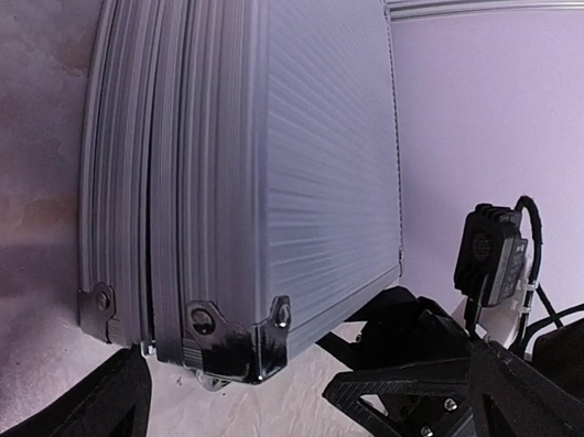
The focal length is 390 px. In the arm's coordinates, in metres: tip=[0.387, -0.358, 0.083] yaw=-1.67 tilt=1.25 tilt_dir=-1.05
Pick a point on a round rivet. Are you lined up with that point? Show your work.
Round rivet: pixel (203, 321)
Spot straight below the gripper: (119, 333)
Gap right in the image: about -0.019 m (measured parallel to the ground, though from here the point appears right of the landing spot)
Gap up in the image: about 0.016 m
Image right, in the arm's axes = (cos(yaw), sin(yaw)) = (cos(-1.67), sin(-1.67)) = (-0.099, -0.995)
Image up, in the arm's axes = (-sin(yaw), cos(yaw)) = (0.995, -0.099)
Move = gap right * image right + gap up * image up = -0.019 * (-0.099, -0.995) + 0.016 * (0.995, -0.099) = (0.018, 0.017) m
Goal = tip + move = (0.387, -0.358) + (0.018, 0.017) = (0.405, -0.341) m
Distance to move = sqrt(0.018^2 + 0.017^2) = 0.025 m
Lined up (within 0.02 m)? 0.025 >= 0.02, so no
